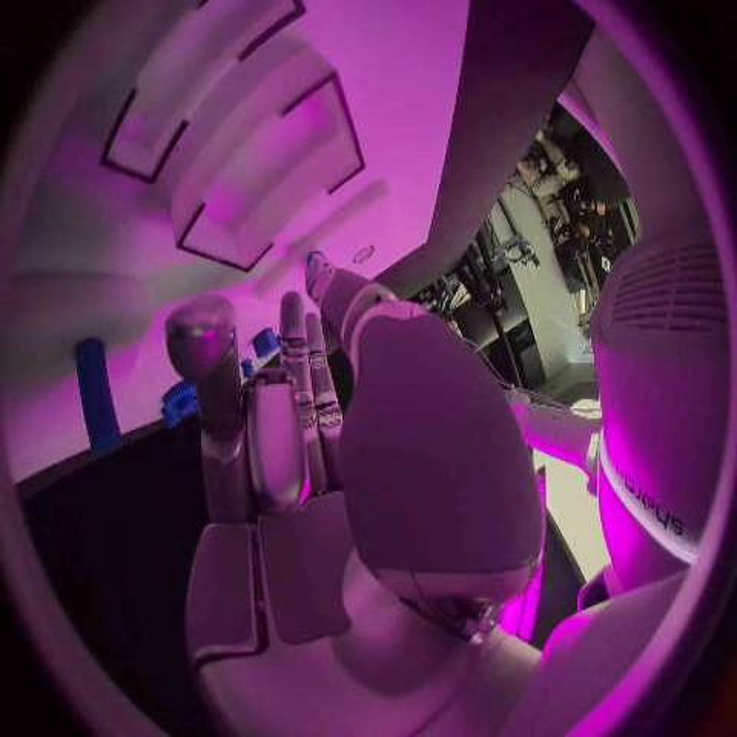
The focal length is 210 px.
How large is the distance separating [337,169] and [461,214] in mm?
242

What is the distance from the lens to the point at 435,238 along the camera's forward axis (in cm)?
27.3

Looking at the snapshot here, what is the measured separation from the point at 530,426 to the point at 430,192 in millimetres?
481

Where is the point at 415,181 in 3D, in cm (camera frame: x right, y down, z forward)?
(3.9, -11.1, 12.8)

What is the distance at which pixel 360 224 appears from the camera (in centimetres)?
13.9

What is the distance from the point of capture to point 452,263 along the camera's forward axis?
1.695 ft

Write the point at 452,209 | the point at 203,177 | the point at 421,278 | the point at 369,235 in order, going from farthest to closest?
the point at 421,278
the point at 452,209
the point at 369,235
the point at 203,177

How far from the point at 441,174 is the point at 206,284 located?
0.182 metres

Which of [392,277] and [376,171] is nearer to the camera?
[376,171]

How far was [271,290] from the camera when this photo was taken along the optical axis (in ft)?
0.489

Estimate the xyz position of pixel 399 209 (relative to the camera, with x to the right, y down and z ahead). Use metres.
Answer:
(0.031, -0.107, 0.153)

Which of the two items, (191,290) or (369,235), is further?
(369,235)

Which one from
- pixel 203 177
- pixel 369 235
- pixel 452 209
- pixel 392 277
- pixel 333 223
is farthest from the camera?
pixel 392 277

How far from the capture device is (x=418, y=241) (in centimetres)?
24.6

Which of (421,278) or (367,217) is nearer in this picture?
(367,217)

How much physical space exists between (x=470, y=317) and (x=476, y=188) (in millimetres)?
1265

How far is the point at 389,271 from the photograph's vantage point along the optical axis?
0.980ft

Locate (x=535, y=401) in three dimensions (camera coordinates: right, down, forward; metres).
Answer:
(0.443, 0.068, 0.422)

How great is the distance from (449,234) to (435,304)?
119.7 cm

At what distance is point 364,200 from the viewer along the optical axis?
11.9 centimetres

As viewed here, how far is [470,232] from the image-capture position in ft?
1.111

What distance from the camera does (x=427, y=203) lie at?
0.167 m

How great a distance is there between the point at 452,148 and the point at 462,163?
1.27 inches
